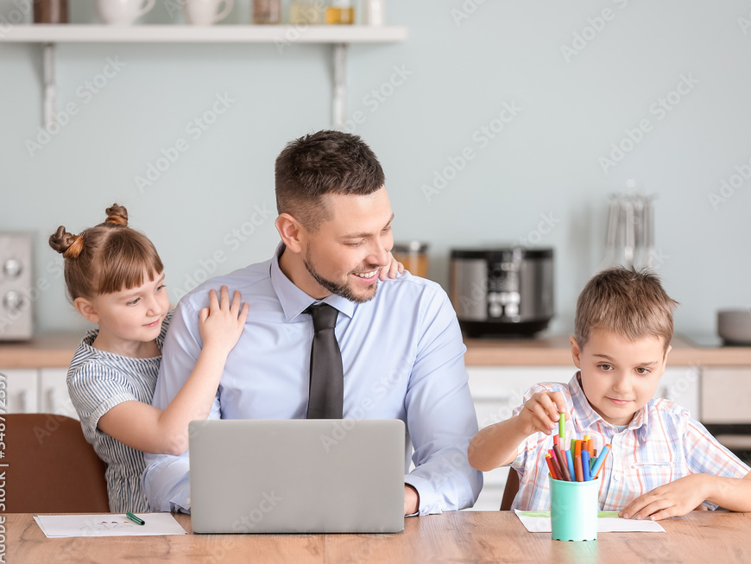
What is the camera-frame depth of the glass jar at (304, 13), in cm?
283.6
